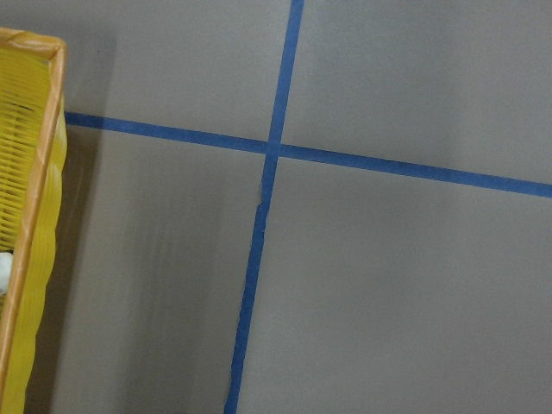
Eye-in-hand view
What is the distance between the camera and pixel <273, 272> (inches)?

12.5 in

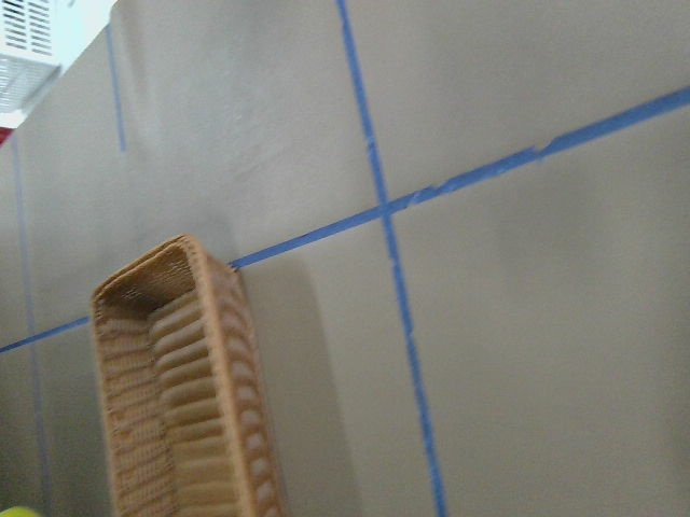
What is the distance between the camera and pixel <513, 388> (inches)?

13.9 in

